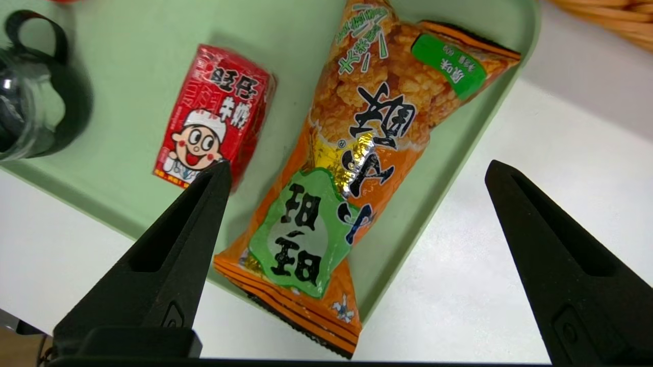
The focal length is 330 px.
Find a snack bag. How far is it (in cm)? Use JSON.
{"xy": [406, 70], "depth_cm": 15.9}
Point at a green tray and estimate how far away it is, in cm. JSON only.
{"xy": [134, 37], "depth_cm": 22.6}
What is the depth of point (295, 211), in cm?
17.7
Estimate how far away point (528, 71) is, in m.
0.20
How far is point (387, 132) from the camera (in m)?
0.16
